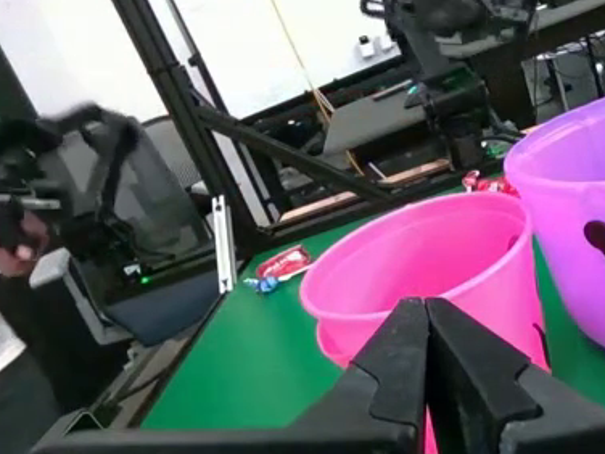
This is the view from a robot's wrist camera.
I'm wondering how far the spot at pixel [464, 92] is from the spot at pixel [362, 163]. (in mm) Best guess: 396 millimeters.
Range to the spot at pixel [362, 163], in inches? I'd estimate 41.2 inches.
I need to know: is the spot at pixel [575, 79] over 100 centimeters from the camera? Yes
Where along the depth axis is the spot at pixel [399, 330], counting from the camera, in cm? Estimated at 8.6 centimeters.
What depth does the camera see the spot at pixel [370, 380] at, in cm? The depth is 6.9 centimeters.
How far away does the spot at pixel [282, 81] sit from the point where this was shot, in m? That's 2.916 meters.
